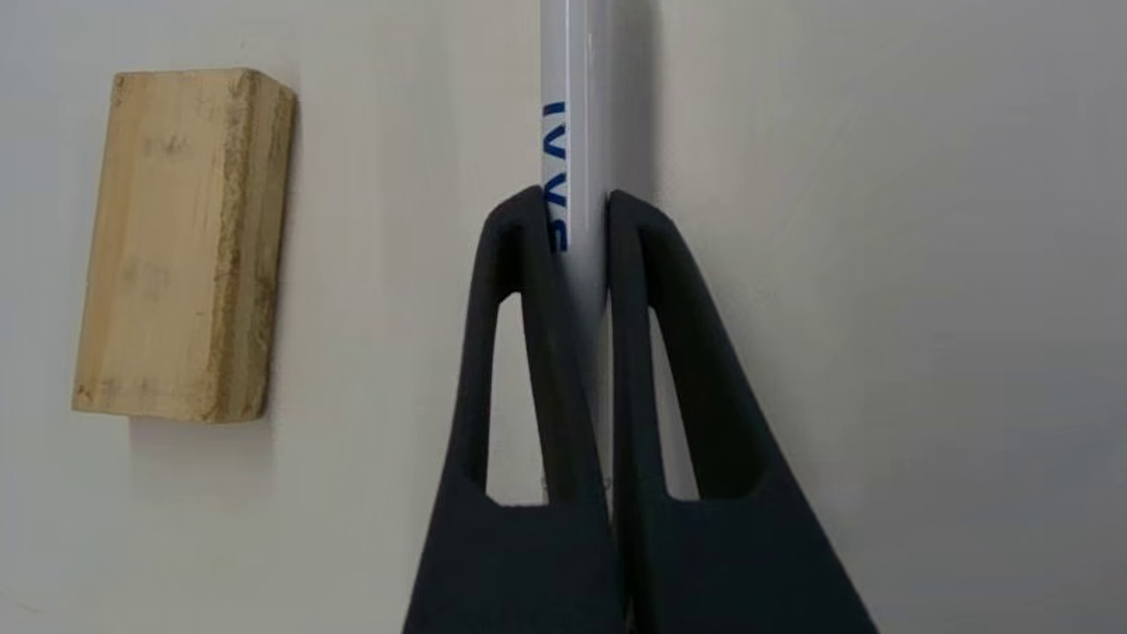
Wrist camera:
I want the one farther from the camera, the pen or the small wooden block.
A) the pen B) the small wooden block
B
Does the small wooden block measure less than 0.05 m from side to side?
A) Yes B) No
A
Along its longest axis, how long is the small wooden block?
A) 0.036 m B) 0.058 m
B
